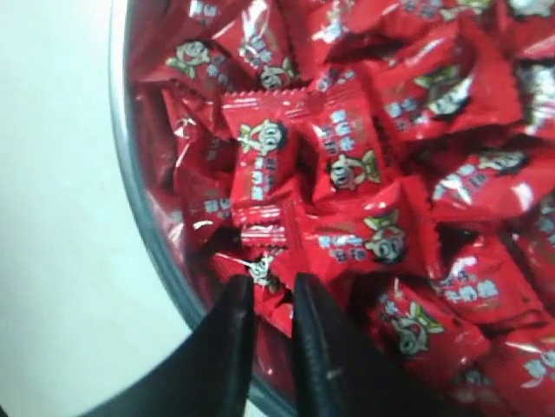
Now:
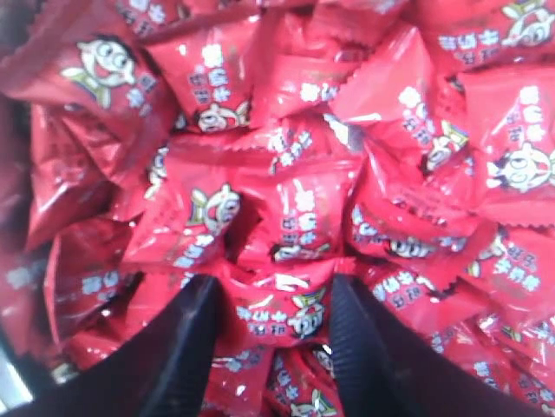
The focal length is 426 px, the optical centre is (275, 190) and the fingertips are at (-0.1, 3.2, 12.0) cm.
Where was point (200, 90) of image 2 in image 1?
[251, 57]
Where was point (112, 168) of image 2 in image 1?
[213, 126]
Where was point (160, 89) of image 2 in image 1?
[230, 64]
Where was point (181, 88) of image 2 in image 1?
[240, 59]
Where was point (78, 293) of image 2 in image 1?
[202, 210]
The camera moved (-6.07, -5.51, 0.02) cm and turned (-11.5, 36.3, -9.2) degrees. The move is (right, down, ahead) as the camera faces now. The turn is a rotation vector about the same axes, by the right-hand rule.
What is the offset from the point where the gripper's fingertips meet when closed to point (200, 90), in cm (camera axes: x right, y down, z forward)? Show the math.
Match in image 1: (251, 57)
Lens distortion: small
Without the rotation = (251, 57) rotated by (11.5, -36.3, 9.2) degrees = (-54, -134)
Parallax in x = -54 - 200 = -254 px
Pixels from centre = -54 - 275 = -329 px
Depth = (focal length · move right - pixels from centre · move ahead) / parallax = (426 · (-6.07) - (-329) · 0.02) / (-254) = (-2585.82 - (-6.58)) / (-254) = -2579.24 / (-254) = 10.2 cm
Right of the camera = (x - centre x) · depth / focal length = (200 - 275) · 10.2 / 426 = -1.8 cm
Down from the camera = (y - centre y) · depth / focal length = (90 - 190) · 10.2 / 426 = -2.4 cm
Offset = (right, down, depth) - fingertips = (-1.8, -2.4, 10.2) - (-0.1, 3.2, 12.0) = (-1.7, -5.6, -1.8) cm
Between the fingers? no
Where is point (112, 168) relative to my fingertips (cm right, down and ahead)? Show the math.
Match in image 1: (213, 126)
Lens distortion: small
Without the rotation = (213, 126) rotated by (11.5, -36.3, 9.2) degrees = (-135, -56)
Parallax in x = -135 - 112 = -247 px
Pixels from centre = -135 - 275 = -410 px
Depth = (focal length · move right - pixels from centre · move ahead) / parallax = (426 · (-6.07) - (-410) · 0.02) / (-247) = (-2585.82 - (-8.2)) / (-247) = -2577.62 / (-247) = 10.4 cm
Right of the camera = (x - centre x) · depth / focal length = (112 - 275) · 10.4 / 426 = -4.0 cm
Down from the camera = (y - centre y) · depth / focal length = (168 - 190) · 10.4 / 426 = -0.5 cm
Offset = (right, down, depth) - fingertips = (-4.0, -0.5, 10.4) - (-0.1, 3.2, 12.0) = (-3.9, -3.7, -1.6) cm
Between the fingers? no
